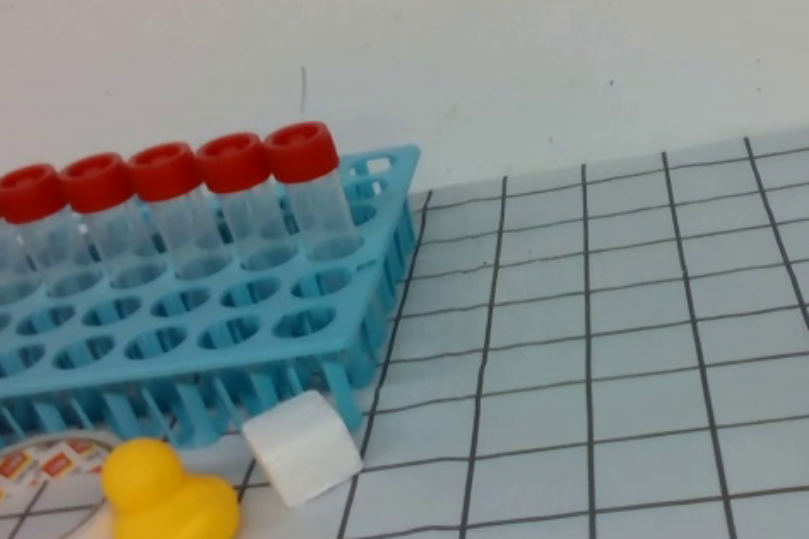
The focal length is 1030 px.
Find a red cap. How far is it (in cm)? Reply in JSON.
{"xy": [300, 149], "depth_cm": 37.1}
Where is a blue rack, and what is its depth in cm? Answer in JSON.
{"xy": [171, 356], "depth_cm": 35.5}
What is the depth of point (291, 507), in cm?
34.6
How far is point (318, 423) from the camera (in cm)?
34.2
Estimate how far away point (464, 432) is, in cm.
36.5
